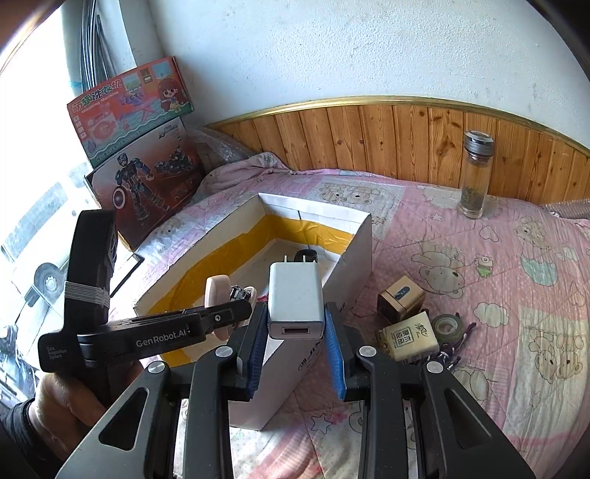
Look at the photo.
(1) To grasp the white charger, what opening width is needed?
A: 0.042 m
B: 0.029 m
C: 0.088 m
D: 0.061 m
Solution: B
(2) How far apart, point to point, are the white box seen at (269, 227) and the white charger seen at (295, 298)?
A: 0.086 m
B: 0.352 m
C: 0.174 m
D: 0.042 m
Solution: B
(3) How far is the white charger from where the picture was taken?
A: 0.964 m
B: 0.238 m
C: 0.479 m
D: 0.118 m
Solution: D
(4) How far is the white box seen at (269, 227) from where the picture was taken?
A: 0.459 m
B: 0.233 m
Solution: A
